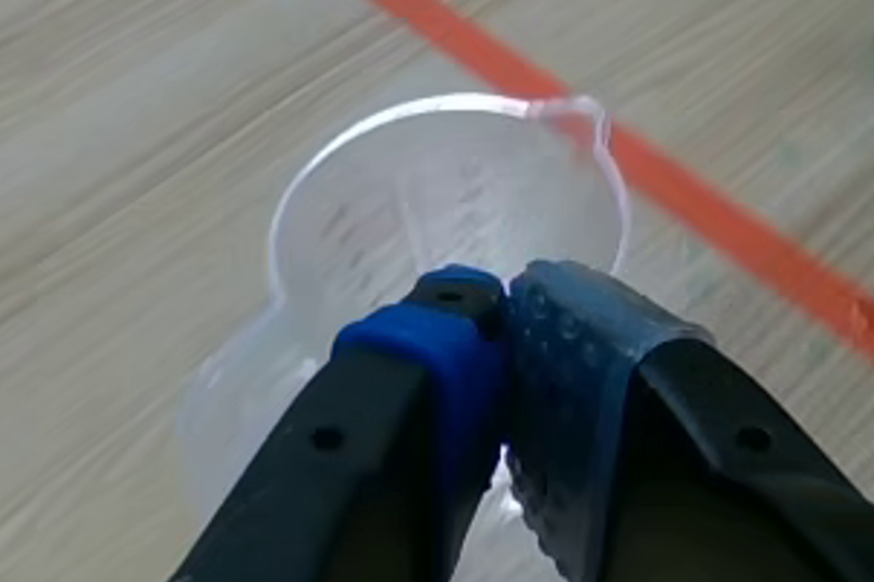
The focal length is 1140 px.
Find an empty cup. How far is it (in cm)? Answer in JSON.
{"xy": [452, 201], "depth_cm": 33.5}
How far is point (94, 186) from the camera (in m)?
0.441
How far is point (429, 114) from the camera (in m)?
0.316
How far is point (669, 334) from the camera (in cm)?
8.9
